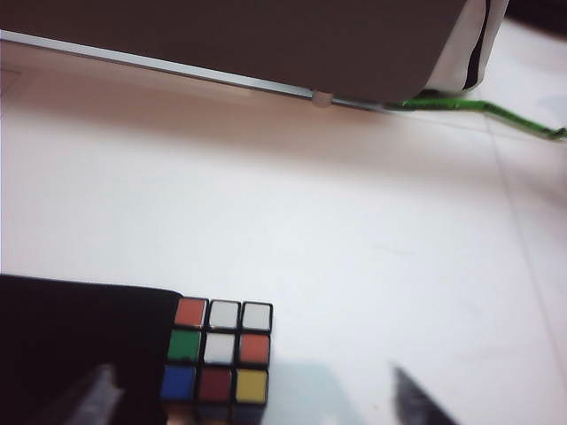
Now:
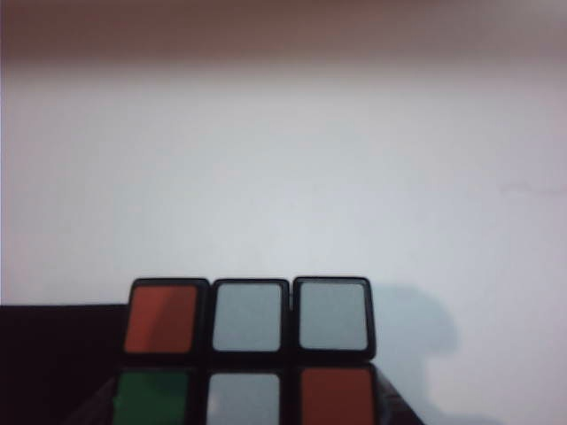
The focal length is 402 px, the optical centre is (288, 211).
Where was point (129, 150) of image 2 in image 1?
[147, 199]
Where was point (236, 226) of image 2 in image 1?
[213, 256]
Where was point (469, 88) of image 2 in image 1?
[363, 192]
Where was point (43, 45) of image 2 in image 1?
[87, 116]
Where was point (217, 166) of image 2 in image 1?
[204, 217]
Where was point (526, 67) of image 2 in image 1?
[397, 184]
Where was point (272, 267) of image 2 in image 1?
[233, 283]
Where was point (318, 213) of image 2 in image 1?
[265, 254]
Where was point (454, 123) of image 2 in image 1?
[351, 211]
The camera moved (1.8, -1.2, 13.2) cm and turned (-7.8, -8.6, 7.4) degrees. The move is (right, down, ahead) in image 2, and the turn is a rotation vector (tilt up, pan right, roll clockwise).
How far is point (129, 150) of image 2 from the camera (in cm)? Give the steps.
Same point in image 1: (147, 199)
Lens distortion: small
Without the rotation = (147, 199) rotated by (7.8, 8.6, -7.4) degrees = (207, 159)
Parallax in x = 207 - 129 = 78 px
Pixels from centre = 207 - 288 = -81 px
Depth = (focal length * move right - pixels from centre * move ahead) / parallax = (402 * 1.8 - (-81) * 13.2) / 78 = (723.6 - (-1069.2)) / 78 = 1792.8 / 78 = 23.0 cm
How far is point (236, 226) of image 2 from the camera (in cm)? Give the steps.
Same point in image 1: (213, 256)
Lens distortion: small
Without the rotation = (213, 256) rotated by (7.8, 8.6, -7.4) degrees = (277, 206)
Parallax in x = 277 - 236 = 41 px
Pixels from centre = 277 - 288 = -11 px
Depth = (focal length * move right - pixels from centre * move ahead) / parallax = (402 * 1.8 - (-11) * 13.2) / 41 = (723.6 - (-145.2)) / 41 = 868.8 / 41 = 21.2 cm
